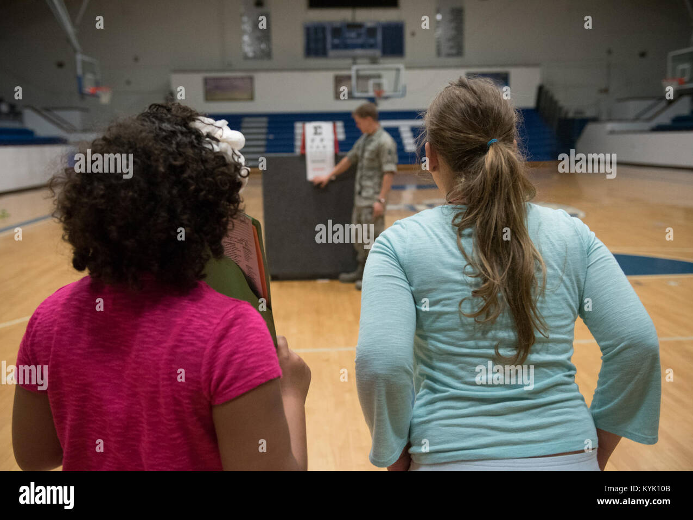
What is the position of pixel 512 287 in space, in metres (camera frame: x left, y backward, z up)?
(-0.28, -1.02, -0.05)

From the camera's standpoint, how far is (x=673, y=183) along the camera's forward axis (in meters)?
11.3

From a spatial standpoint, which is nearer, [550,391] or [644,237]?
[550,391]

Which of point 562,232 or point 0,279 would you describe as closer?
point 562,232

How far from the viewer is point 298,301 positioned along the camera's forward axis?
4.48 metres

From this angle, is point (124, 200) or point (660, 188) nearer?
point (124, 200)

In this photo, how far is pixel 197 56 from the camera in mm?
16456

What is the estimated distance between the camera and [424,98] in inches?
662

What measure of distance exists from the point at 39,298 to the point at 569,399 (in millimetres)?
4366

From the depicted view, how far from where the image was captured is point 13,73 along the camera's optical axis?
16.2 m

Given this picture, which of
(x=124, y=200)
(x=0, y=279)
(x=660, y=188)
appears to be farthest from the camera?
(x=660, y=188)

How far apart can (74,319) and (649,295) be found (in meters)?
4.36

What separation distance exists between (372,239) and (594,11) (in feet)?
50.2

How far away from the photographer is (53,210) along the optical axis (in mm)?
969

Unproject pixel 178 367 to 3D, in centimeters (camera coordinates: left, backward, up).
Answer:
(22, -79, -14)

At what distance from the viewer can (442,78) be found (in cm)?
1656

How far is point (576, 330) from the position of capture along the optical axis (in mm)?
3657

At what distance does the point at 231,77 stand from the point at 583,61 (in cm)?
999

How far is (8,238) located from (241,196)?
717 centimetres

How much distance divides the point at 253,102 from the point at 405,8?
4834mm

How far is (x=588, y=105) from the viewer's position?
56.7ft

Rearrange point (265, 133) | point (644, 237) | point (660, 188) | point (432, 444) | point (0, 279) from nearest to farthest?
point (432, 444), point (0, 279), point (644, 237), point (660, 188), point (265, 133)

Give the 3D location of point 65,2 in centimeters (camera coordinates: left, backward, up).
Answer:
(724, -1530, 661)
